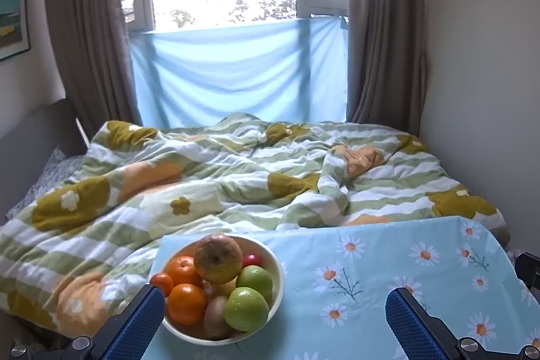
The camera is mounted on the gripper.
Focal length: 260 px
(1) I'm about to grab the large brownish apple at (217,256). How wide is it? [centimeters] Leave out the unit.
Solution: 6.9
(2) Is it the small red fruit at (251,258) or the large brownish apple at (217,256) that's closer to the camera?
Solution: large brownish apple
(3) Based on this photo, what's the distance between the small red fruit at (251,258) and the bowl at (191,334)? [centimeters] Leave out the unit.
Solution: 15.2
